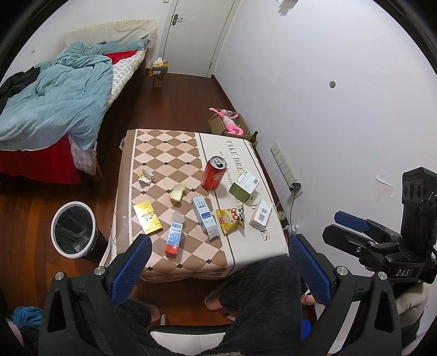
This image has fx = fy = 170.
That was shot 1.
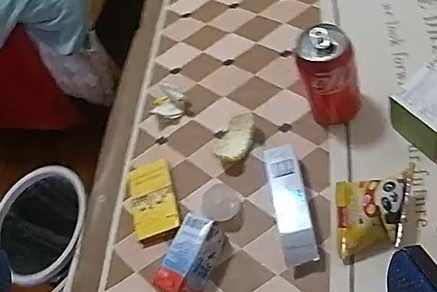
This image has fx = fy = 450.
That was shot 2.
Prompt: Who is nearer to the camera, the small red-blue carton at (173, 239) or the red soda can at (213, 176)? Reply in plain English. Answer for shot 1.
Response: From the camera's viewpoint, the closer of the small red-blue carton at (173, 239) and the red soda can at (213, 176) is the small red-blue carton.

